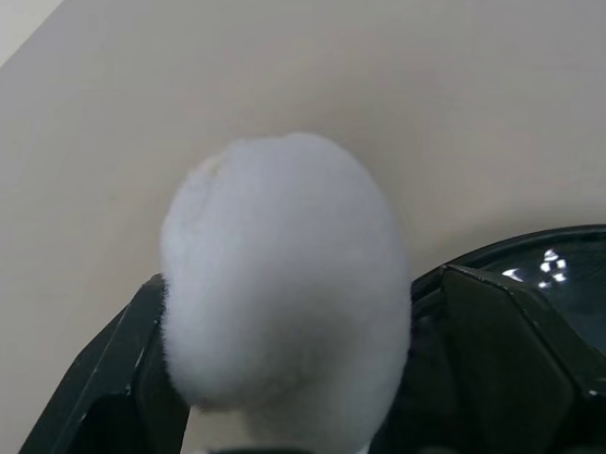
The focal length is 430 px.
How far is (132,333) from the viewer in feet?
0.219

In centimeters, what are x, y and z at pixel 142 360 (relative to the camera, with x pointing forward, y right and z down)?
(6.4, -2.5, 2.1)

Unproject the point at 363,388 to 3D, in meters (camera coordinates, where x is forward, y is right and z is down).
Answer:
(0.075, 0.011, 0.028)

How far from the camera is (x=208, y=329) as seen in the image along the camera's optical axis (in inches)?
2.71

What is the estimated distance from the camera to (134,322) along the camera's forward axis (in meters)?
0.067

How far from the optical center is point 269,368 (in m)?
0.070

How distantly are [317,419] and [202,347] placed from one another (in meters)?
0.024

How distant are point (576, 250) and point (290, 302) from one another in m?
0.077

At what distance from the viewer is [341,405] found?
0.074m

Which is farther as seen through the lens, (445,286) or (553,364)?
(445,286)

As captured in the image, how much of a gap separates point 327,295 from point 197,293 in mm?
21

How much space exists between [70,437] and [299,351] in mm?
35

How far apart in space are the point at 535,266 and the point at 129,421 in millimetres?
95

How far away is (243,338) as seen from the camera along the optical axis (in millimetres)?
69

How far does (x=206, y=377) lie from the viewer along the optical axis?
7.0 cm

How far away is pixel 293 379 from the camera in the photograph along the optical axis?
0.235ft

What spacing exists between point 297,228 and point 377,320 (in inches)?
0.87

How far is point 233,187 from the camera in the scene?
0.080 m

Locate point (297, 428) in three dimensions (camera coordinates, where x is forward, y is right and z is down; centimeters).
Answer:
(7.4, -0.1, 3.5)
